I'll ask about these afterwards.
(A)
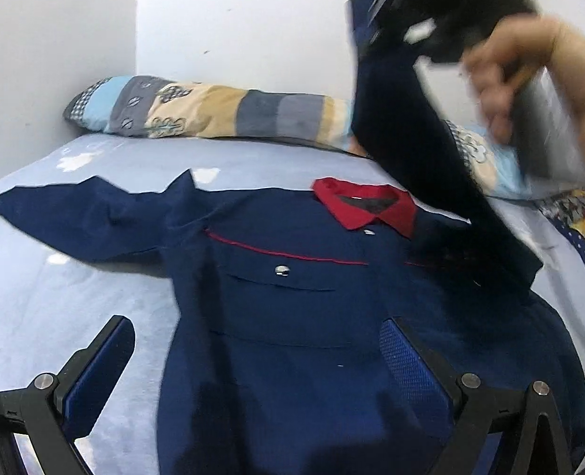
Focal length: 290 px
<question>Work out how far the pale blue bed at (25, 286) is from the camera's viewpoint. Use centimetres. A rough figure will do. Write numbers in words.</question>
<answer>Twenty-four centimetres.</answer>
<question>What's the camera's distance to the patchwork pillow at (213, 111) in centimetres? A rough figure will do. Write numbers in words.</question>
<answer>Seventy-two centimetres.</answer>
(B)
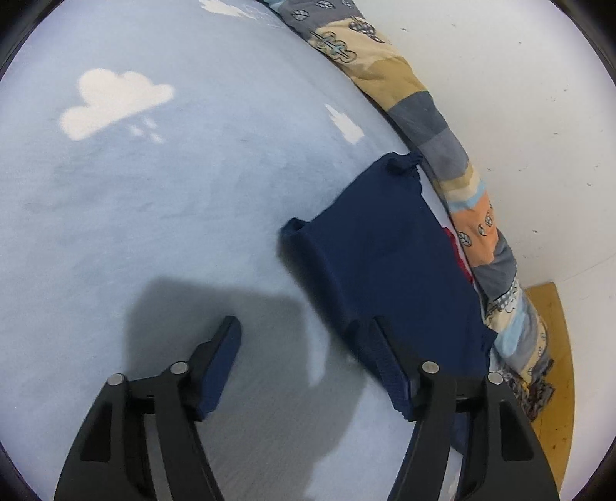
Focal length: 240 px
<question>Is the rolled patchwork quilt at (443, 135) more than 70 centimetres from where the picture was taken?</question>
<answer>Nope.</answer>
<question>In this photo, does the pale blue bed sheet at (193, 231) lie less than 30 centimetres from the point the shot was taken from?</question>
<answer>Yep.</answer>
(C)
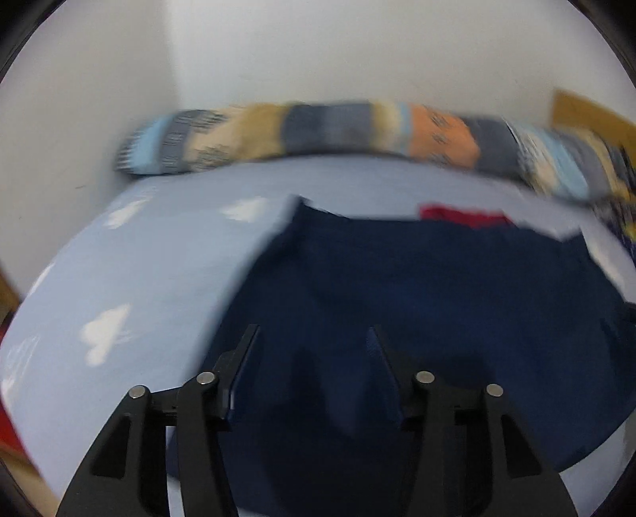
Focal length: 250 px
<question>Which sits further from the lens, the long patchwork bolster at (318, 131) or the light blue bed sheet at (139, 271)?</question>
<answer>The long patchwork bolster.</answer>
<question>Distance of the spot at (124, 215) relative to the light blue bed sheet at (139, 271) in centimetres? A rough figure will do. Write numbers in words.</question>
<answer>Thirty-one centimetres.</answer>
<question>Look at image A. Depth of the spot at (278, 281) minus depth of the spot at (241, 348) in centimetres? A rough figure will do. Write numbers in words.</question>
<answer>Eight centimetres.</answer>
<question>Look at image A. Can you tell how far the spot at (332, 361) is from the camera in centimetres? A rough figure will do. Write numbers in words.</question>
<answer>Twenty-four centimetres.</answer>
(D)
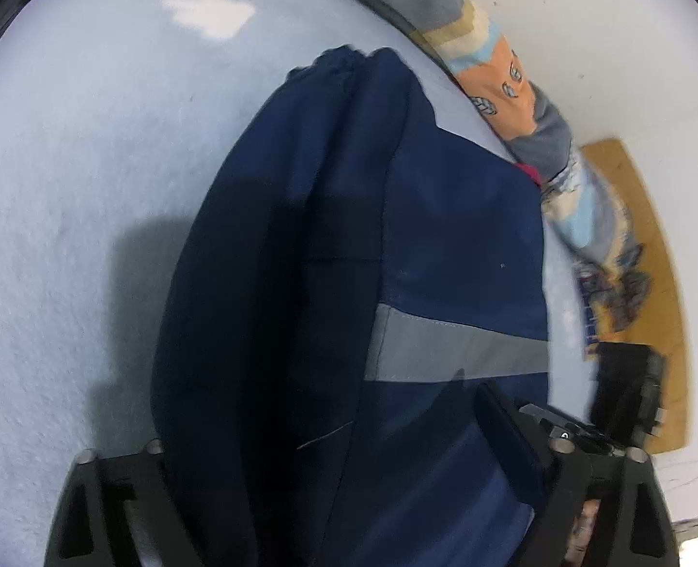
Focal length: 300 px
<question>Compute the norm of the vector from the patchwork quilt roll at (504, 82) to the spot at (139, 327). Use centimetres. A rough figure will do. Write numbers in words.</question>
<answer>Fifty-seven centimetres.</answer>
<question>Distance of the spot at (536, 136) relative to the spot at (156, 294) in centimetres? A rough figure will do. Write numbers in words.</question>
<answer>Sixty-three centimetres.</answer>
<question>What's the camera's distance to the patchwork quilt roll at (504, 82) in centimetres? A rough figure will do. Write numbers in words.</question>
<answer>Thirty-seven centimetres.</answer>
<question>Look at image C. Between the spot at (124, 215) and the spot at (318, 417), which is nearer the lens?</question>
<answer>The spot at (318, 417).</answer>
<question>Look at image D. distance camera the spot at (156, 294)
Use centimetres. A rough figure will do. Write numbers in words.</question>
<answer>Ten centimetres.</answer>
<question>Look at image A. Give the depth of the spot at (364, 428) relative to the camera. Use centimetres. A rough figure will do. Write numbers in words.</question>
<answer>Nineteen centimetres.</answer>
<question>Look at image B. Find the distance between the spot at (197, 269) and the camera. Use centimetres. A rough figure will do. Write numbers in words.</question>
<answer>Twelve centimetres.</answer>
